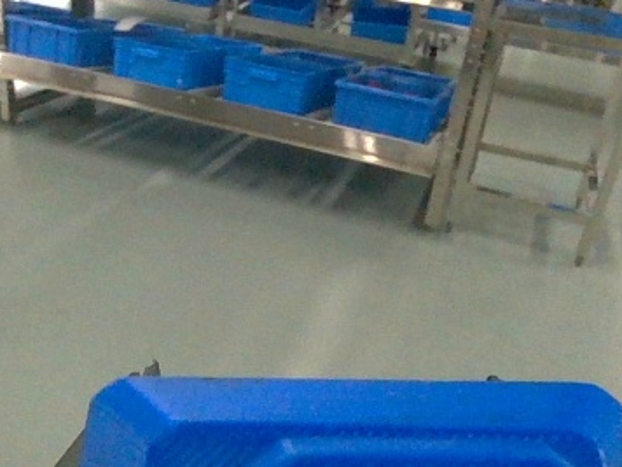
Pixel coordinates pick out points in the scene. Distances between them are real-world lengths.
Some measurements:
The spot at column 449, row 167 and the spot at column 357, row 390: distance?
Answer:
2.539 m
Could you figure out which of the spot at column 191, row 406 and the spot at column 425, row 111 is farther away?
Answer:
the spot at column 425, row 111
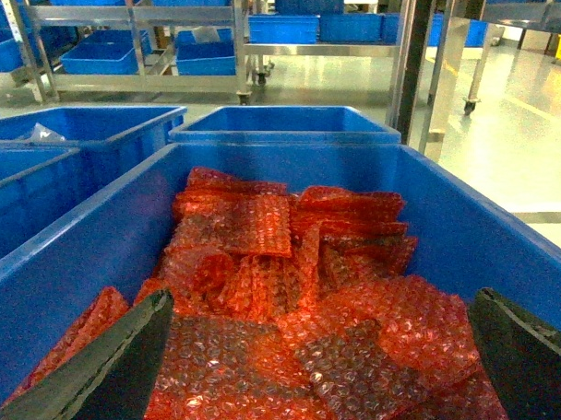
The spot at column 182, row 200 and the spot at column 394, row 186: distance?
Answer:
0.300 m
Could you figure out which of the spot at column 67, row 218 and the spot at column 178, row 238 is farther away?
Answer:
the spot at column 178, row 238
